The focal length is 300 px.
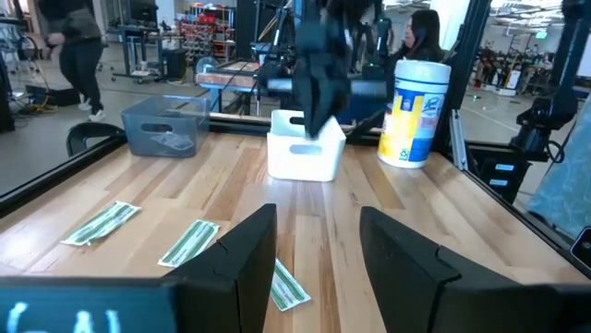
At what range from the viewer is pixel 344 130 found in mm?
780

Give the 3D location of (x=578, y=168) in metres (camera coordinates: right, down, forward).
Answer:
(2.000, -0.005, 2.107)

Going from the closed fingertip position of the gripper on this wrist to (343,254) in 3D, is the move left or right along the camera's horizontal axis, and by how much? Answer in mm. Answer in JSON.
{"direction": "right", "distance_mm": 45}

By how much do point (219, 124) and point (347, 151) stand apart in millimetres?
328

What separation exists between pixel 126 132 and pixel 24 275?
0.306 meters

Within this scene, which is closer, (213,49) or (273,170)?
(273,170)

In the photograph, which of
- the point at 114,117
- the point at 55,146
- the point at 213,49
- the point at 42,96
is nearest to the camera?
the point at 55,146

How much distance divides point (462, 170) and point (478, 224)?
0.782ft

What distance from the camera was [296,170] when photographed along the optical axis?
1.757 ft

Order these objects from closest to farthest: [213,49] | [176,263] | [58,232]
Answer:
[176,263] < [58,232] < [213,49]

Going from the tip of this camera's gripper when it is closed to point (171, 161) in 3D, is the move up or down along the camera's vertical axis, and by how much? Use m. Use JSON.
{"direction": "up", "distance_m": 0.035}

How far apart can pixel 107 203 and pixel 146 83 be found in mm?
4824

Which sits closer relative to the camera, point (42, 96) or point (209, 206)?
point (209, 206)

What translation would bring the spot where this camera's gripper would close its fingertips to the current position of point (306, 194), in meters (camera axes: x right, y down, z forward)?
(0.004, 0.023, 0.389)

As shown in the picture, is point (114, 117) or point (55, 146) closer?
point (55, 146)

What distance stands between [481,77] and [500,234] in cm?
479.2

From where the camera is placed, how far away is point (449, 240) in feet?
1.345

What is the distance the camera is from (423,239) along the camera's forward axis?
0.079m

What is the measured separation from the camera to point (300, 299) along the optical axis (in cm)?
29.7

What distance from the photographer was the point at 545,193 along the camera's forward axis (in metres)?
2.374

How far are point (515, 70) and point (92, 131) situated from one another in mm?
5013

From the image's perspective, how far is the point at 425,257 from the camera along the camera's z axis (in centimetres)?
6.9

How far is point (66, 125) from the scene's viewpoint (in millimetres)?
3031

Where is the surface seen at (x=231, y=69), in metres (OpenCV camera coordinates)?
(-0.408, -0.614, 1.840)

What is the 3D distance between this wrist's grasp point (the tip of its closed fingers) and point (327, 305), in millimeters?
215

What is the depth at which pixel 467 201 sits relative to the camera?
527mm

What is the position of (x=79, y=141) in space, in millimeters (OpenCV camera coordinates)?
(-425, -56, 578)
